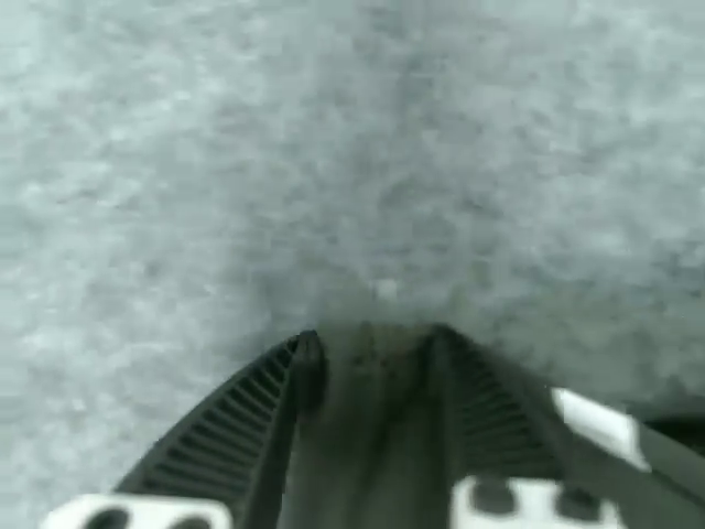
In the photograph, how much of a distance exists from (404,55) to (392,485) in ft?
0.345

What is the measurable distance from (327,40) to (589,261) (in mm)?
85

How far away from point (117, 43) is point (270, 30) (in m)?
0.037

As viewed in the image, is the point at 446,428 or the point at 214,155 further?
the point at 214,155

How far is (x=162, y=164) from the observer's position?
0.399 feet

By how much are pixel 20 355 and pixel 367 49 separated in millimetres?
113

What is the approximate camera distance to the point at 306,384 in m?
0.118

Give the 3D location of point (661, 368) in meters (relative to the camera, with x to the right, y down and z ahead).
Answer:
(0.080, 0.026, 0.129)

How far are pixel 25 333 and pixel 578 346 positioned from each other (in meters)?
0.138

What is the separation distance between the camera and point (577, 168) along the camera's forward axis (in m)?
0.125

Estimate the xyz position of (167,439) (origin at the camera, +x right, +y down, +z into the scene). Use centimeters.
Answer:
(-3.3, 3.1, 9.0)

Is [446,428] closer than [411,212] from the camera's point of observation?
Yes

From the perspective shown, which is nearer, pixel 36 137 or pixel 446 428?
pixel 446 428

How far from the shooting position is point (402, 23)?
0.122m

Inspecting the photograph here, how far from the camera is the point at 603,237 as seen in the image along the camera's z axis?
0.126 meters

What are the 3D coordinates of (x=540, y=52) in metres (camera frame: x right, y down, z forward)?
(0.047, -0.053, 0.123)

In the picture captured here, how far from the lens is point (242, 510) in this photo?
0.251 ft

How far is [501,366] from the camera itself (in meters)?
0.105

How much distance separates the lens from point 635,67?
0.124 metres

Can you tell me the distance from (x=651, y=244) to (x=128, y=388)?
0.447ft

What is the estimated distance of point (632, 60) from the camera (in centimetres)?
12.4
